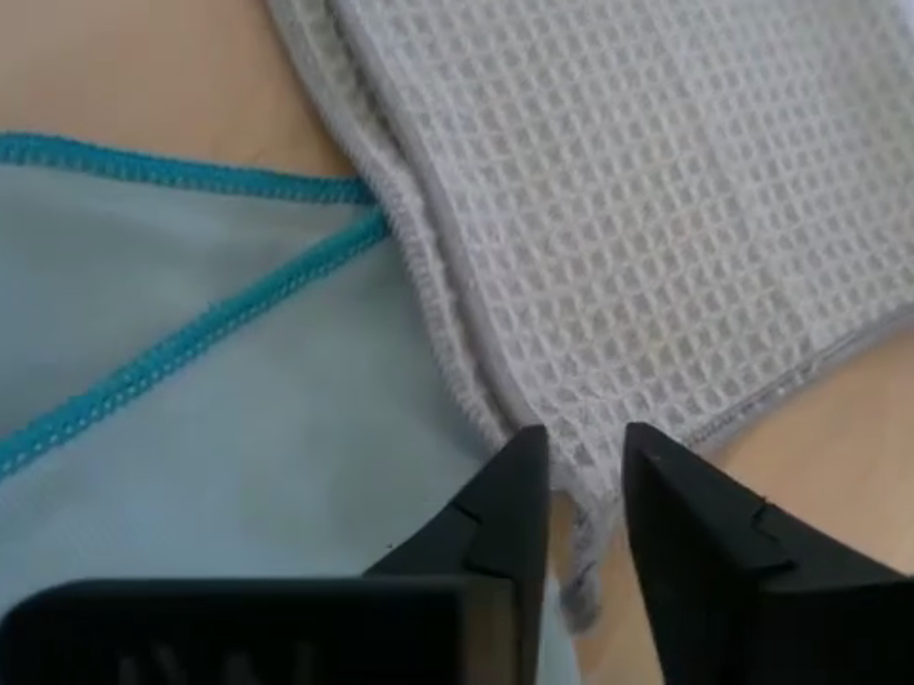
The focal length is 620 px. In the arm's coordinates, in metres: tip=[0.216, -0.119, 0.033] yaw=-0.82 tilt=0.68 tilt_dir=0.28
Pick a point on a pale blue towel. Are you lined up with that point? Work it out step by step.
Pale blue towel: at (115, 362)
Where the gripper would land if lowered vertically: (504, 468)
Offset right in the image ≈ -0.084 m
Offset up in the image ≈ 0.021 m
Image right, in the arm's axes = (cos(yaw), sin(yaw)) = (cos(-0.82), sin(-0.82)) = (0.682, -0.731)
Image up, in the arm's axes = (-sin(yaw), cos(yaw)) = (0.731, 0.682)
Move = offset right * image right + offset up * image up = -0.084 * (0.682, -0.731) + 0.021 * (0.731, 0.682) = (-0.042, 0.076) m
Goal = tip + move = (0.216, -0.119) + (-0.042, 0.076) = (0.174, -0.043) m
Distance to move = sqrt((-0.042)^2 + 0.076^2) = 0.087 m
Lined up (within 0.02 m)? 0.087 >= 0.02, so no
